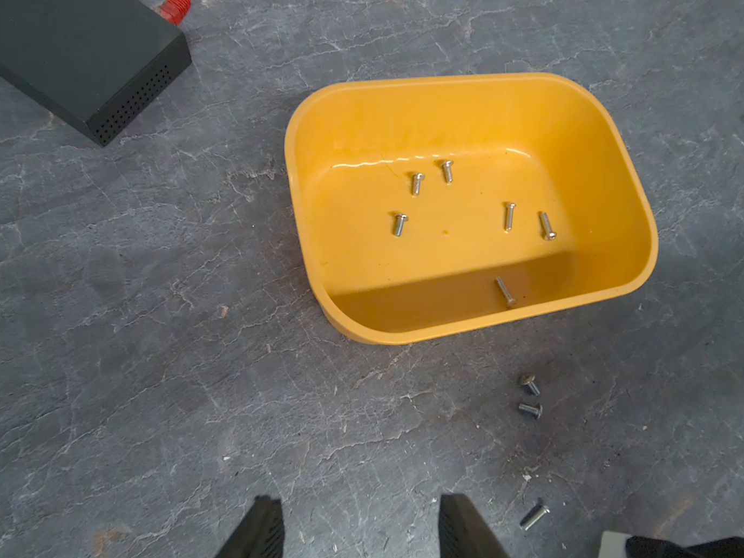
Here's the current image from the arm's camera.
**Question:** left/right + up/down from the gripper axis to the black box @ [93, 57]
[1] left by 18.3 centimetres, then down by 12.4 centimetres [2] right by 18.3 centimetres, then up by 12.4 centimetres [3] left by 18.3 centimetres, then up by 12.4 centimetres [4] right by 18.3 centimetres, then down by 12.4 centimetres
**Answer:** [3] left by 18.3 centimetres, then up by 12.4 centimetres

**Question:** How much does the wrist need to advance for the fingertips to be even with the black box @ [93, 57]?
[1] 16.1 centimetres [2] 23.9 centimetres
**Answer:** [2] 23.9 centimetres

